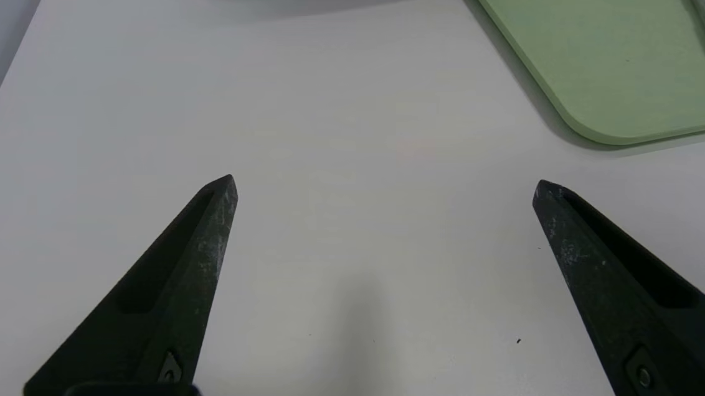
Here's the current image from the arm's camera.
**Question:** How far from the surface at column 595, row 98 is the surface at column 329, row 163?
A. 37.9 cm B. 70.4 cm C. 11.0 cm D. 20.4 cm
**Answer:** D

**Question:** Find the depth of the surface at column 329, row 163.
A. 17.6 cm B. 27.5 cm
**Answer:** B

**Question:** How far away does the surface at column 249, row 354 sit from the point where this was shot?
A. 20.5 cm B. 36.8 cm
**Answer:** A

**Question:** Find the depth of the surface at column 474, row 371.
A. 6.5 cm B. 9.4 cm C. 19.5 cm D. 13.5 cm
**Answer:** C

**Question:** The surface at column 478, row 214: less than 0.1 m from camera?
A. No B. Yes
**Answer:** A

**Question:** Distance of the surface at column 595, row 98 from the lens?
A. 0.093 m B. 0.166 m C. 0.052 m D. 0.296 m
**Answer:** D

